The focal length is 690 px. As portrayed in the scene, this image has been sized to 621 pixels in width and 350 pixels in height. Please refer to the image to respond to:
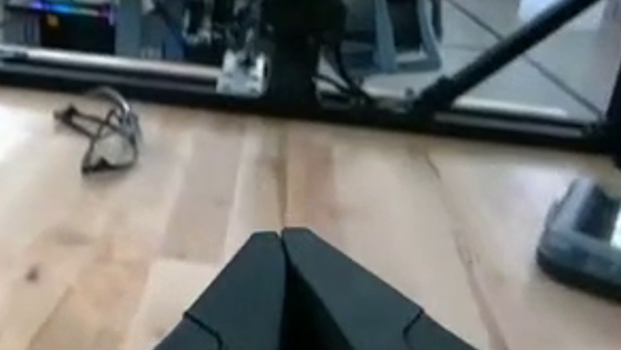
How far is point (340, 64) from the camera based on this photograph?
776mm

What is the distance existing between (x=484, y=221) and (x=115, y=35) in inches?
76.23

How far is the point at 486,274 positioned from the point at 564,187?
0.719 ft

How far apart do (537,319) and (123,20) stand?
201.5 centimetres

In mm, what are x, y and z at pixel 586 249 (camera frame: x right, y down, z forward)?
(185, 50, 499)

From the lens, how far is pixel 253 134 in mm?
690

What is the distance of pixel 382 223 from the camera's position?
0.548 meters

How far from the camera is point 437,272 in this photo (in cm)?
49.1

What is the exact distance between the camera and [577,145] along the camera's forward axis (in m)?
0.793

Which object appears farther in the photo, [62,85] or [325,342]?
[62,85]

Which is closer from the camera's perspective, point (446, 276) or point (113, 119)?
point (446, 276)

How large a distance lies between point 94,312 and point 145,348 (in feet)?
0.143

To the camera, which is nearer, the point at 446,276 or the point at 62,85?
the point at 446,276

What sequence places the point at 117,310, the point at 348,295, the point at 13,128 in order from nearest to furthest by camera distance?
the point at 348,295 < the point at 117,310 < the point at 13,128

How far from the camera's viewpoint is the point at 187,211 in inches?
20.41

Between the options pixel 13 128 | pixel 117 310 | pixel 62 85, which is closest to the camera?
pixel 117 310

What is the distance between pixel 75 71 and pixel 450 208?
1.462 ft

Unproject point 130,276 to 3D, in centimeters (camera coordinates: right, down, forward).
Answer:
(-11.5, 6.5, 42.8)

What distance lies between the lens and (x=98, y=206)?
504 mm

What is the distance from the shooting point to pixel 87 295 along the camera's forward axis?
1.320ft

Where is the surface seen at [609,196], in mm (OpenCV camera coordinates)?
(231, 16, 574)

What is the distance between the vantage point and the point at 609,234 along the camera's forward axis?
20.24 inches

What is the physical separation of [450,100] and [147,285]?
455 millimetres
